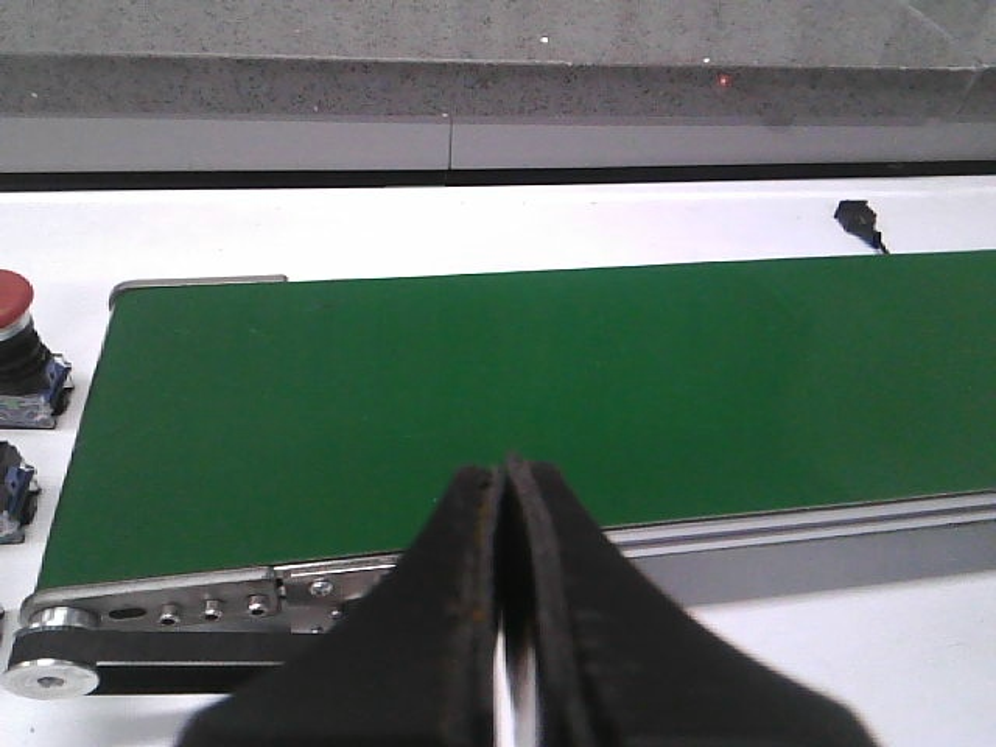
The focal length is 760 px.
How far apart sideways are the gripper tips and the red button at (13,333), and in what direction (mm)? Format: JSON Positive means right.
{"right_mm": -213}
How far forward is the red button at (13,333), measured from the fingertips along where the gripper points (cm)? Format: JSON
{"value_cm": 23.0}
